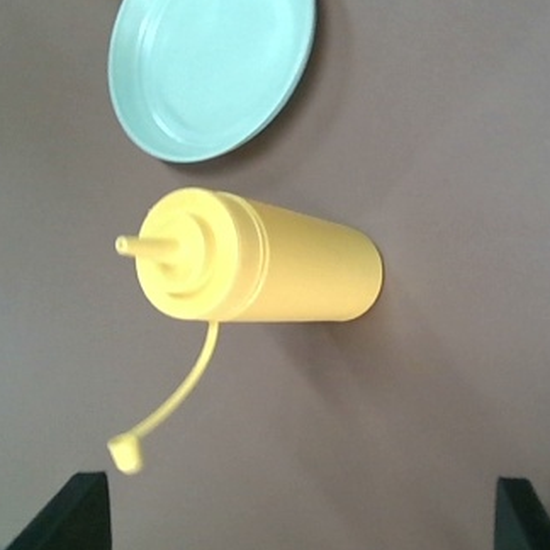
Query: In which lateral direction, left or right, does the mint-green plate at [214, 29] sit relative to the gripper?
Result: left
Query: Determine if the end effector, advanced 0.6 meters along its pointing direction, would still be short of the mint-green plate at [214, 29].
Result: no
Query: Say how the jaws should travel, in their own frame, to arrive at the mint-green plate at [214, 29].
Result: 0.095 meters to the left, 0.196 meters up, 0.386 meters forward
